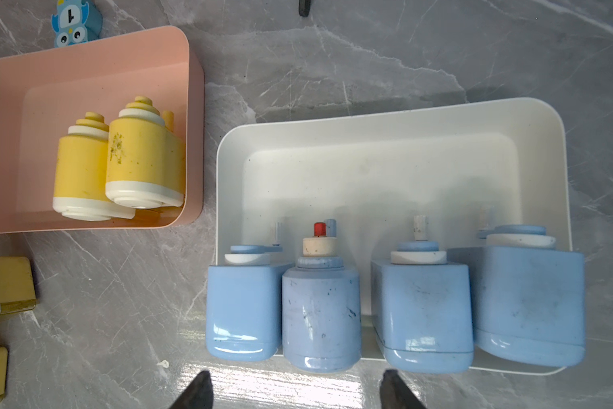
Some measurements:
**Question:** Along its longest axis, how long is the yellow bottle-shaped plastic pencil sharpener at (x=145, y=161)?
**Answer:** 90 mm.

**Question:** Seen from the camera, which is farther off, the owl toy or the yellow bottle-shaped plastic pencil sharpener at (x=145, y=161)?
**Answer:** The owl toy.

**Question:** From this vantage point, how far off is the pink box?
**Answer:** 344 mm.

